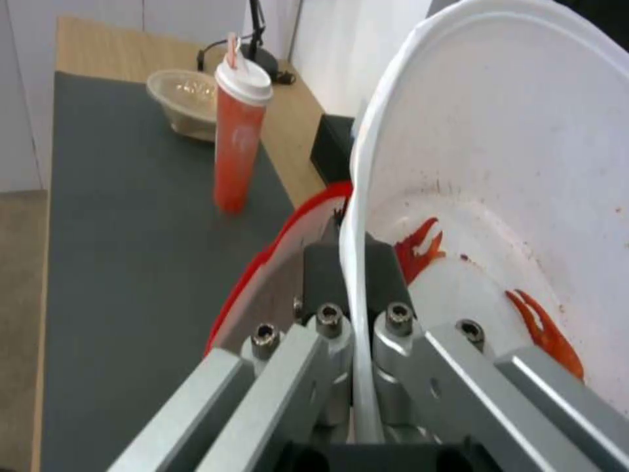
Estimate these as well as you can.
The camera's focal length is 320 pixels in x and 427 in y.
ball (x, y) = ball not visible
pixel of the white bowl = (512, 164)
